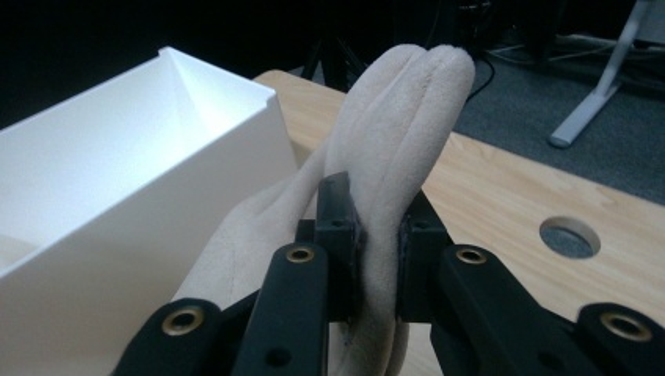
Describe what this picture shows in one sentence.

A black gripper holds a beige glove above a light wooden table, with an open white container on the left.

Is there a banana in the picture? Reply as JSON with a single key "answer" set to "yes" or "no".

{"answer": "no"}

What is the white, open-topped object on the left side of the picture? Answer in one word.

Box

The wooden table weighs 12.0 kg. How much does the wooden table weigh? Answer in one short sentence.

The wooden table weighs 12.0 kg.

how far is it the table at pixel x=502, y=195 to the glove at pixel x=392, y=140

It comes to 330 millimetres.

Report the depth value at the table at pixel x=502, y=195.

The camera is 369 millimetres from the table at pixel x=502, y=195.

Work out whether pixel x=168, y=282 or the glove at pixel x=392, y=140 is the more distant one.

Pixel x=168, y=282, I'd say.

